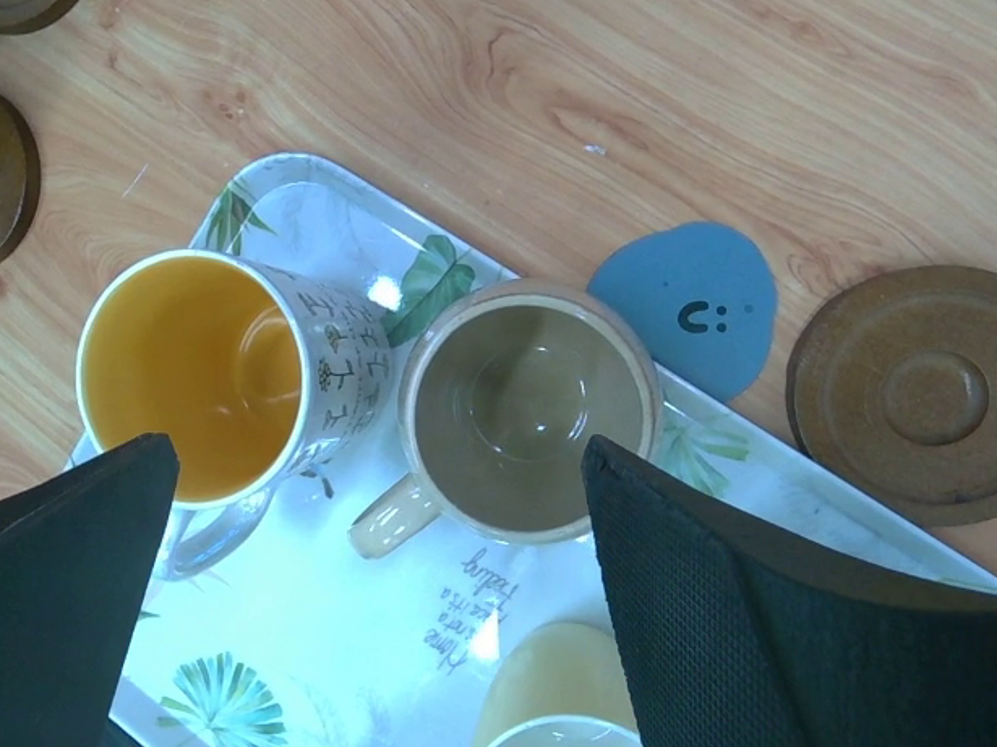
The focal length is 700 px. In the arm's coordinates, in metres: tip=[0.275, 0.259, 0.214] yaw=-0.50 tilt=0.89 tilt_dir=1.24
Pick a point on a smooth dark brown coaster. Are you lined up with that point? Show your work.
Smooth dark brown coaster: at (12, 2)
Going straight down, the gripper lands at: (457, 405)
Gap right in the image ≈ -0.246 m
Gap up in the image ≈ 0.212 m
Image right, in the arm's axes = (cos(yaw), sin(yaw)) = (cos(-0.50), sin(-0.50)) = (0.878, -0.479)
Image up, in the arm's axes = (-sin(yaw), cos(yaw)) = (0.479, 0.878)
Move = gap right × image right + gap up × image up = -0.246 × (0.878, -0.479) + 0.212 × (0.479, 0.878) = (-0.114, 0.304) m
Target = tip + move = (0.275, 0.259) + (-0.114, 0.304) = (0.161, 0.563) m
Distance to move = √((-0.114)² + 0.304²) = 0.325 m
Lined up (within 0.02 m)? 0.325 ≥ 0.02, so no
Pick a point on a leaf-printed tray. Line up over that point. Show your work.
Leaf-printed tray: at (312, 647)
Going straight down, the gripper lands at: (457, 405)
Gap right in the image ≈ -0.081 m
Gap up in the image ≈ -0.129 m
Image right, in the arm's axes = (cos(yaw), sin(yaw)) = (cos(-0.50), sin(-0.50)) = (0.878, -0.479)
Image up, in the arm's axes = (-sin(yaw), cos(yaw)) = (0.479, 0.878)
Move = gap right × image right + gap up × image up = -0.081 × (0.878, -0.479) + (-0.129) × (0.479, 0.878) = (-0.133, -0.074) m
Target = tip + move = (0.275, 0.259) + (-0.133, -0.074) = (0.142, 0.185) m
Distance to move = √((-0.133)² + (-0.074)²) = 0.152 m
Lined up before moving (within 0.02 m)? 0.152 ≥ 0.02, so no
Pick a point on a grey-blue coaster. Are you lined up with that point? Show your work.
Grey-blue coaster: at (684, 282)
Going straight down, the gripper lands at: (457, 405)
Gap right in the image ≈ 0.097 m
Gap up in the image ≈ 0.053 m
Image right, in the arm's axes = (cos(yaw), sin(yaw)) = (cos(-0.50), sin(-0.50)) = (0.878, -0.479)
Image up, in the arm's axes = (-sin(yaw), cos(yaw)) = (0.479, 0.878)
Move = gap right × image right + gap up × image up = 0.097 × (0.878, -0.479) + 0.053 × (0.479, 0.878) = (0.111, 0.000) m
Target = tip + move = (0.275, 0.259) + (0.111, 0.000) = (0.386, 0.259) m
Distance to move = √(0.111² + 0.000²) = 0.111 m
Lined up (within 0.02 m)? 0.111 ≥ 0.02, so no
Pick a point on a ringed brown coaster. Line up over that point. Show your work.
Ringed brown coaster: at (937, 368)
Going straight down, the gripper lands at: (457, 405)
Gap right in the image ≈ 0.198 m
Gap up in the image ≈ 0.015 m
Image right, in the arm's axes = (cos(yaw), sin(yaw)) = (cos(-0.50), sin(-0.50)) = (0.878, -0.479)
Image up, in the arm's axes = (-sin(yaw), cos(yaw)) = (0.479, 0.878)
Move = gap right × image right + gap up × image up = 0.198 × (0.878, -0.479) + 0.015 × (0.479, 0.878) = (0.181, -0.082) m
Target = tip + move = (0.275, 0.259) + (0.181, -0.082) = (0.456, 0.177) m
Distance to move = √(0.181² + (-0.082)²) = 0.199 m
Lined up before moving (within 0.02 m)? 0.199 ≥ 0.02, so no
